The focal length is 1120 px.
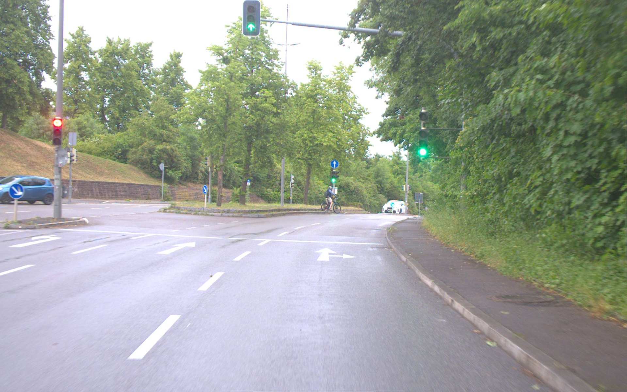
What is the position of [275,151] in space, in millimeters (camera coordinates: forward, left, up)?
(60862, 1948, 2203)

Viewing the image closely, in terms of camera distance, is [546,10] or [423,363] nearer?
[423,363]

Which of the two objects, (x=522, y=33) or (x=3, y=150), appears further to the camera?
(x=3, y=150)

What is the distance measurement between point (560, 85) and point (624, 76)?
10.6 ft

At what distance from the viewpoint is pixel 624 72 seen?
13167 mm

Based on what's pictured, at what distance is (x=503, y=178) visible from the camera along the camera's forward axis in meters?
25.4

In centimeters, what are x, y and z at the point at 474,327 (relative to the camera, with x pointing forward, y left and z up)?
(1225, -178, -147)

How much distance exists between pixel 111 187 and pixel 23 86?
9.05 m

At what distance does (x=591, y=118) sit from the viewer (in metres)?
14.7

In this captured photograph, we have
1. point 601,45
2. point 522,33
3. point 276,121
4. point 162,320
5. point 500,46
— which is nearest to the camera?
point 162,320

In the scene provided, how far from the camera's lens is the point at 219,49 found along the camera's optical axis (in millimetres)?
55111

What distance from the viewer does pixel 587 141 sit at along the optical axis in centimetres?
1455

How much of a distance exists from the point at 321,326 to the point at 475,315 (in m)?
1.84

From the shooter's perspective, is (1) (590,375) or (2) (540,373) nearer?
(1) (590,375)

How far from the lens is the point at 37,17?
262 feet

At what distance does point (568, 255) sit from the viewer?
16.6 metres

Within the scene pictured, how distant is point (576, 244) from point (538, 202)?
3050 mm

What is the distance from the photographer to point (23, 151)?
7291cm

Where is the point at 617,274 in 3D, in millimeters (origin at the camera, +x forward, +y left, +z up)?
(12863, -3513, -942)

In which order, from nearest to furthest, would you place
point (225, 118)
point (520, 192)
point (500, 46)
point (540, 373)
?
1. point (540, 373)
2. point (500, 46)
3. point (520, 192)
4. point (225, 118)

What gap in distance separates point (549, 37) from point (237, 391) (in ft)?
34.7

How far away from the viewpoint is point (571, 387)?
8032 millimetres

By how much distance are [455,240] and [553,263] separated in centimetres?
1124
